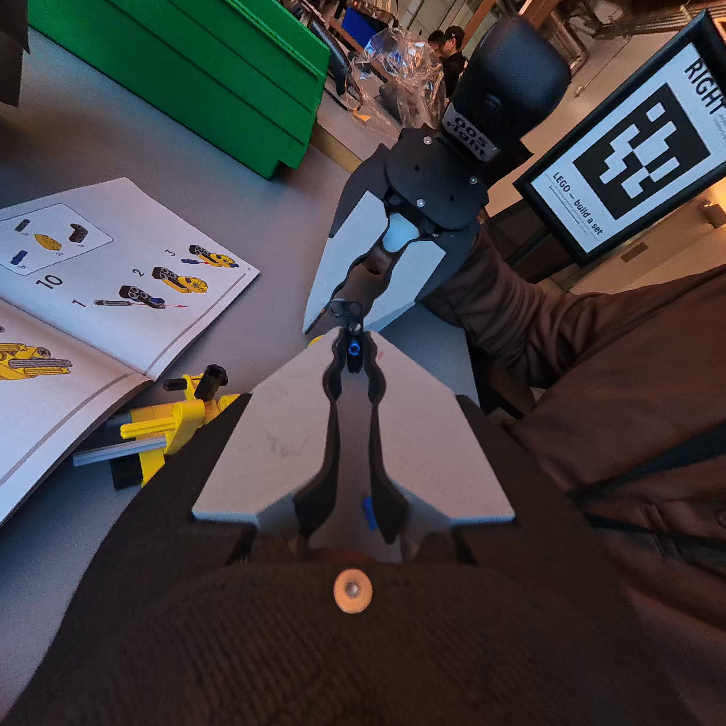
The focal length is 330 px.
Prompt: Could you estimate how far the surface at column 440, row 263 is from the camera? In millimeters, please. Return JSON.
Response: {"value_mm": 225}

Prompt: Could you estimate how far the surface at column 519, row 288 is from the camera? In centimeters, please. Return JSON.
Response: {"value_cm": 38.0}

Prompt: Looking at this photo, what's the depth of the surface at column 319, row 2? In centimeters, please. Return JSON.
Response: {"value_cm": 409.6}

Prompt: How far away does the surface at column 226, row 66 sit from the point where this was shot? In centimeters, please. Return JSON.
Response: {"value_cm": 26.1}

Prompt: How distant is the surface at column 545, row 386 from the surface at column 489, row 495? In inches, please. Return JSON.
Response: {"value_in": 15.6}

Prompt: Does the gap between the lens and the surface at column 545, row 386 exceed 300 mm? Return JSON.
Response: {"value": true}

